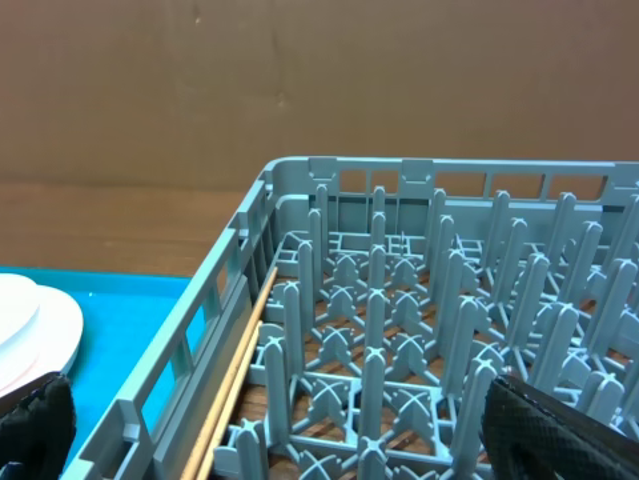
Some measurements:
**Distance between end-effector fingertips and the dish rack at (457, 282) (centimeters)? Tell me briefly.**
24.0 cm, roughly.

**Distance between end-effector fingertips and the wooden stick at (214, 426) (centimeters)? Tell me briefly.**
18.9 cm, roughly.

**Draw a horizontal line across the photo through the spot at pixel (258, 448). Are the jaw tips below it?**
No.

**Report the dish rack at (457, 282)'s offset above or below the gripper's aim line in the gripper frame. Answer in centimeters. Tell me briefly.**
You'd move 8.1 cm down.

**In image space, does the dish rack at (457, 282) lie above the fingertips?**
Yes.

